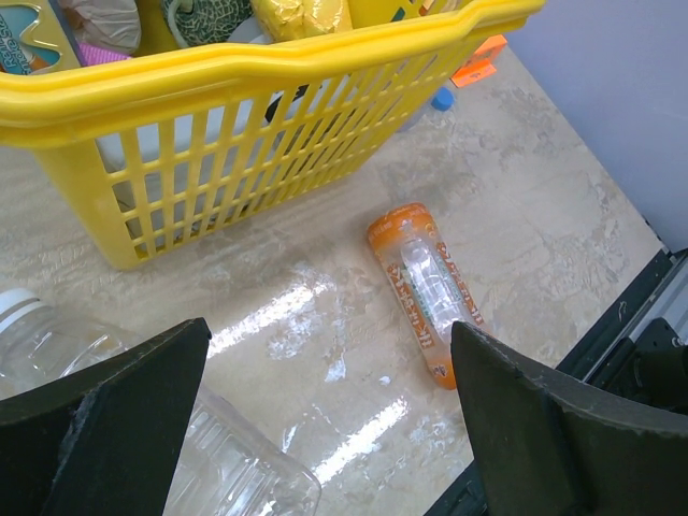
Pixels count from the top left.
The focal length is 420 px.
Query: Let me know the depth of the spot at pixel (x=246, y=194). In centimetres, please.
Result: 31.4
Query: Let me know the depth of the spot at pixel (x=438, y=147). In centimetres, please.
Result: 52.6
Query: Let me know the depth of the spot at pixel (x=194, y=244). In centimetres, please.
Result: 36.5
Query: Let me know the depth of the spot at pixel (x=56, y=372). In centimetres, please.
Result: 23.5
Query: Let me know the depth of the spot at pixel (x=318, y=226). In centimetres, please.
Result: 41.8
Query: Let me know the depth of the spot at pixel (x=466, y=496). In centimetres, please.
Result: 37.0
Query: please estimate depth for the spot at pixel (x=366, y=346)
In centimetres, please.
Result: 38.9
